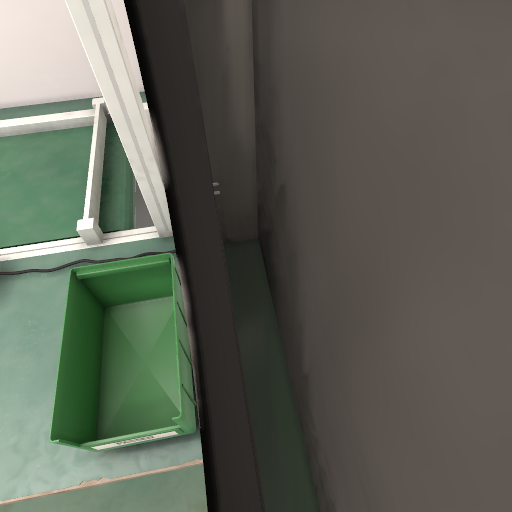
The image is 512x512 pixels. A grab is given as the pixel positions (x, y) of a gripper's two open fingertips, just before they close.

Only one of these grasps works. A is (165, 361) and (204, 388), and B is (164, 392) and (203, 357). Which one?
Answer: A

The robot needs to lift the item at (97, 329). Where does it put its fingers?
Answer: [[168, 319], [191, 314]]

